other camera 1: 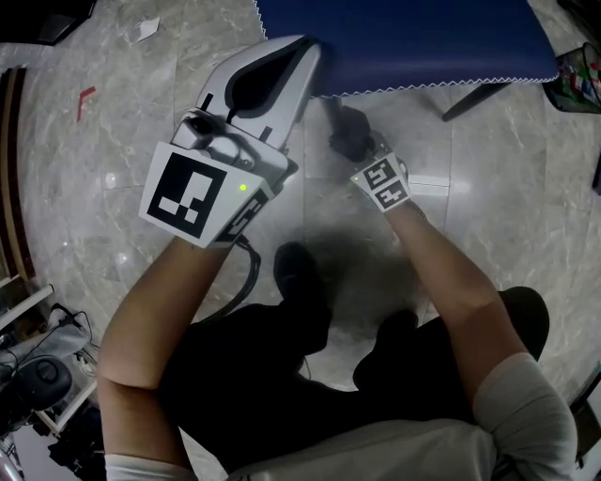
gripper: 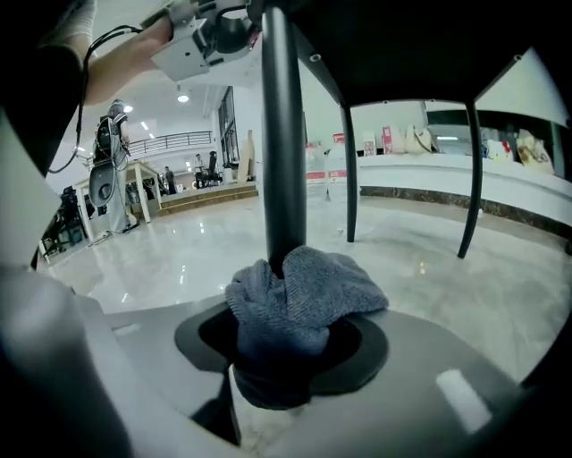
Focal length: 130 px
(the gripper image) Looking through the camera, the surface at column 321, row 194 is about 1.227 m away.
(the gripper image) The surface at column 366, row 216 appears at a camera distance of 0.604 m.
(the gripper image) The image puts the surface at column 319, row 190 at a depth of 1.201 m.
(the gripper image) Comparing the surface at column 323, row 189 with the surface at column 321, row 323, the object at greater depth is the surface at column 323, row 189.
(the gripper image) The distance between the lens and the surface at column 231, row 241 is 0.495 m.
